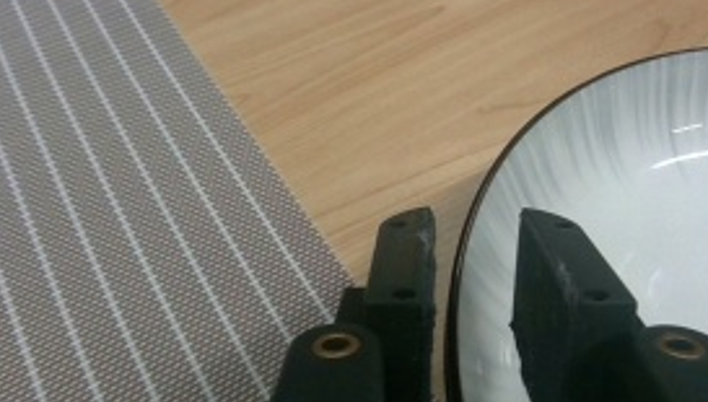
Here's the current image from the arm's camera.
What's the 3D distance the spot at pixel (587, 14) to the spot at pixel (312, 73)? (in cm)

approx 12 centimetres

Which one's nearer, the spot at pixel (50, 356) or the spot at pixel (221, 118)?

The spot at pixel (50, 356) is closer to the camera.

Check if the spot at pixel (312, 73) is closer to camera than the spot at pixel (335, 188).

no

